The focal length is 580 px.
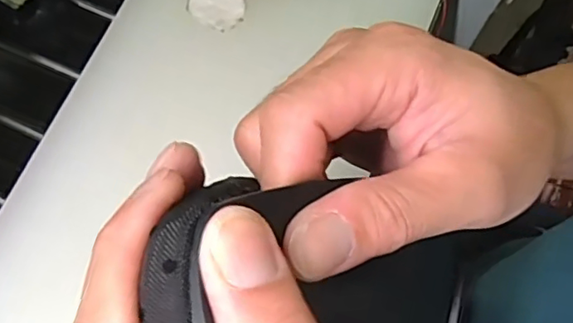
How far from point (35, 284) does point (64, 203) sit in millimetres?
64

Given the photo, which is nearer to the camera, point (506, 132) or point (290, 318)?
point (290, 318)

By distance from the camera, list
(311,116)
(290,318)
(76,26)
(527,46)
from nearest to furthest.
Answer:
(290,318), (311,116), (76,26), (527,46)

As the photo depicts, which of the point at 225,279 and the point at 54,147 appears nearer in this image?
the point at 225,279

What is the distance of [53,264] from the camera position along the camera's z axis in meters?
0.43

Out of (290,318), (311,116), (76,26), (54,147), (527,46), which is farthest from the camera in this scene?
(527,46)

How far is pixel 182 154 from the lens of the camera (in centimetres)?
18.1

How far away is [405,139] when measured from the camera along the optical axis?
0.20 metres

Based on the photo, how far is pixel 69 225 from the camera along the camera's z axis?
1.440ft

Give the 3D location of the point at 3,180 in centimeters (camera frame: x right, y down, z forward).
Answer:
(-34.4, 2.3, 69.9)

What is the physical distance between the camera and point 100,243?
0.15 m

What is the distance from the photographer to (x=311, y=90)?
0.18 m

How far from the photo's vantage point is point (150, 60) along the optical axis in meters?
0.46

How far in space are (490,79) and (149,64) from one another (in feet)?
1.05

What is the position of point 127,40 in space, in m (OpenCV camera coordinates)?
(-0.127, -0.096, 0.460)

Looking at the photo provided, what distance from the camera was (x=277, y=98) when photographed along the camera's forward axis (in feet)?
0.59

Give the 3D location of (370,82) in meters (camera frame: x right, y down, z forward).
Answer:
(0.026, -0.025, 0.183)

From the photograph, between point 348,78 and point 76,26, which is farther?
point 76,26

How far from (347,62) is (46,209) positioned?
13.15 inches

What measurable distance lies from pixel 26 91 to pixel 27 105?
0.074 feet

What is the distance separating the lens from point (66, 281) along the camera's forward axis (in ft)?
1.39

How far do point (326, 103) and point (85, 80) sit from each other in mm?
336

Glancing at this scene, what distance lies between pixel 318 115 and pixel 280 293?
0.200 ft
